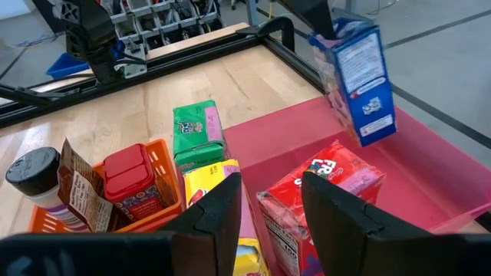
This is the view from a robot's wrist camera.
Input: If this photo were printed on thin paper and viewed from the front, which side would the red jar be on, left or right?
Output: Left
Input: Would the right arm have the shorter reach to the red jar, if arms stood at the photo's left and right edges?
Output: No
